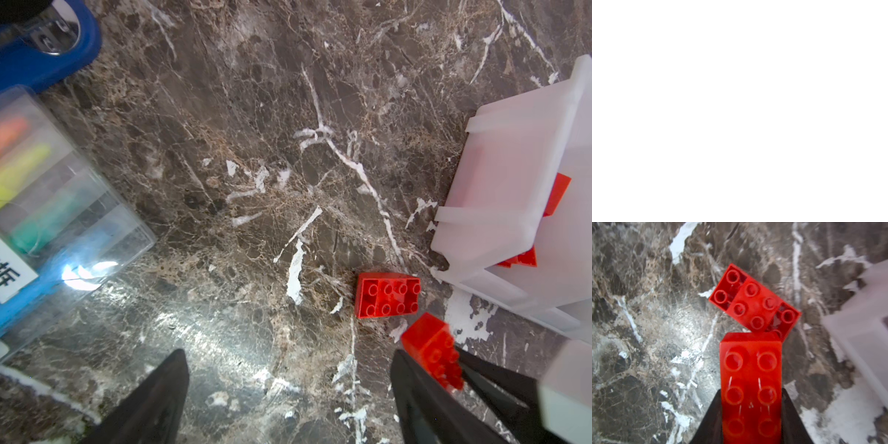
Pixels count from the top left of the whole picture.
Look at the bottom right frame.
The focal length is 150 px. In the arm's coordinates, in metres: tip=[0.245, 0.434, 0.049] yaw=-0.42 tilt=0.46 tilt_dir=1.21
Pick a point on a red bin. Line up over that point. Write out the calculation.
Red bin: at (862, 325)
Going straight down, the gripper lands at: (749, 397)
Gap right in the picture ≈ 0.064 m
Gap up in the picture ≈ 0.044 m
Picture right, in the arm's axes = (cos(yaw), sin(yaw)) = (cos(-0.42), sin(-0.42)) = (0.913, -0.408)
Picture up, in the arm's axes = (-sin(yaw), cos(yaw)) = (0.408, 0.913)
Move = gap right * picture right + gap up * picture up = 0.064 * (0.913, -0.408) + 0.044 * (0.408, 0.913) = (0.076, 0.014) m
New position = tip + move = (0.245, 0.434) + (0.076, 0.014) = (0.321, 0.448) m
Length of the move = sqrt(0.076^2 + 0.014^2) = 0.077 m
Lined up to begin with (within 0.02 m)? 0.077 >= 0.02, so no
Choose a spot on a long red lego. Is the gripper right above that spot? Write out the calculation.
Long red lego: at (751, 382)
Going straight down, the gripper lands at: (749, 397)
Gap right in the picture ≈ 0.001 m
Gap up in the picture ≈ 0.018 m
Picture right, in the arm's axes = (cos(yaw), sin(yaw)) = (cos(-0.42), sin(-0.42)) = (0.913, -0.408)
Picture up, in the arm's axes = (-sin(yaw), cos(yaw)) = (0.408, 0.913)
Move = gap right * picture right + gap up * picture up = 0.001 * (0.913, -0.408) + 0.018 * (0.408, 0.913) = (0.008, 0.016) m
New position = tip + move = (0.245, 0.434) + (0.008, 0.016) = (0.253, 0.450) m
Length of the move = sqrt(0.008^2 + 0.016^2) = 0.018 m
Lined up (within 0.02 m)? 0.018 < 0.02, so yes
